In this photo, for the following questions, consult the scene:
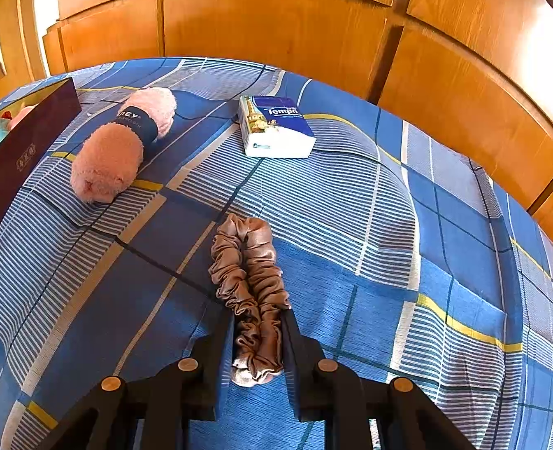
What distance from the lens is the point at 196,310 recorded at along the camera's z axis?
115 mm

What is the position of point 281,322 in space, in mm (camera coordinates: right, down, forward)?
(3, 43, 105)

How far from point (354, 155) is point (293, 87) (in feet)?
0.431

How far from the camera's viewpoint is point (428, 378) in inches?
4.25

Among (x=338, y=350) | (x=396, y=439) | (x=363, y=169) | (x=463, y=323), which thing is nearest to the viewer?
(x=396, y=439)

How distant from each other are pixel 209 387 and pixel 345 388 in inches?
1.66

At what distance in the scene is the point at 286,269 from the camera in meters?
0.140

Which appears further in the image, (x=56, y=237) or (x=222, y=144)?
(x=222, y=144)

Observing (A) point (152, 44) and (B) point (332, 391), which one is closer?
(B) point (332, 391)

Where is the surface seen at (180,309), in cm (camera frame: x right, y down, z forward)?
(-4.7, 4.1, 11.4)

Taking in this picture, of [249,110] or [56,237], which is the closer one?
[56,237]

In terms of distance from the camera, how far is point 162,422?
0.045 m

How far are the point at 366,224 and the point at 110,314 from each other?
0.553 ft

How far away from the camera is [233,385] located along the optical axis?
96mm

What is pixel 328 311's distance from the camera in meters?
0.129

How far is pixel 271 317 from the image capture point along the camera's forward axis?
0.108 meters

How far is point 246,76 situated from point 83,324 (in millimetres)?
337

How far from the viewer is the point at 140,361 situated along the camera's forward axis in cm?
9.3

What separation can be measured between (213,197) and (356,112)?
20.1 cm

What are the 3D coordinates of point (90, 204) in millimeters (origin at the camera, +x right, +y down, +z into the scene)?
(-131, -18, 144)

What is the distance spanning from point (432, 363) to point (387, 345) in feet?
0.117

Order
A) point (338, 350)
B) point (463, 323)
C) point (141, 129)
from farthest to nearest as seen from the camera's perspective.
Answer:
point (141, 129) > point (463, 323) > point (338, 350)

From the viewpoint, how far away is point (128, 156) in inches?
5.90
